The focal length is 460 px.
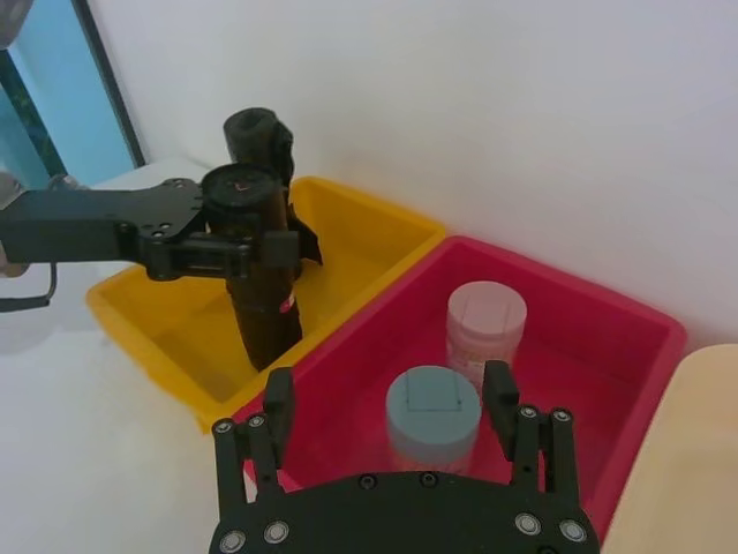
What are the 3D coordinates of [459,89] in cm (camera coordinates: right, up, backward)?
(6.5, 13.8, -33.2)

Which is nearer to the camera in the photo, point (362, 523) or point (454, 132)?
point (362, 523)

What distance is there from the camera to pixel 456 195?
1.256ft

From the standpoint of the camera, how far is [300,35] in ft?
1.345

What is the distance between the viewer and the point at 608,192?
0.969 feet

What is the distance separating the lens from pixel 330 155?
0.465 meters

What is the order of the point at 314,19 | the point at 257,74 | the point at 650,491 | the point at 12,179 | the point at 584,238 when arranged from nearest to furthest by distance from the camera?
the point at 12,179 < the point at 650,491 < the point at 584,238 < the point at 314,19 < the point at 257,74

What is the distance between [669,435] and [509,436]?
0.212 metres

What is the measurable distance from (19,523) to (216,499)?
126mm

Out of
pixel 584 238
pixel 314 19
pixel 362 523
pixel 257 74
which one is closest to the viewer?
pixel 362 523

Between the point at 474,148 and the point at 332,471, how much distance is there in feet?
0.838

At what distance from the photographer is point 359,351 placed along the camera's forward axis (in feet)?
1.025

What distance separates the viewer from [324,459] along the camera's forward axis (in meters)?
0.305

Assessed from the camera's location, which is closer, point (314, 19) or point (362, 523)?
point (362, 523)

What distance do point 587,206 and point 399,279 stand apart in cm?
14.0

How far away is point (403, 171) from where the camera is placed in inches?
16.13

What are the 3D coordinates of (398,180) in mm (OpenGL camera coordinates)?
(25, 89, -419)

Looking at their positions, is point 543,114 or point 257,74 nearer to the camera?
point 543,114

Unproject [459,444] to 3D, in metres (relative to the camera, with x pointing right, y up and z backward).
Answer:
(0.044, -0.083, -0.223)

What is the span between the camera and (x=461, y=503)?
0.338 feet

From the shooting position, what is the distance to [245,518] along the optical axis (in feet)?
0.334

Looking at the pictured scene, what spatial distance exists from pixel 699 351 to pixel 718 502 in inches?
3.66

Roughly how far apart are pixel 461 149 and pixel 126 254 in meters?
0.250
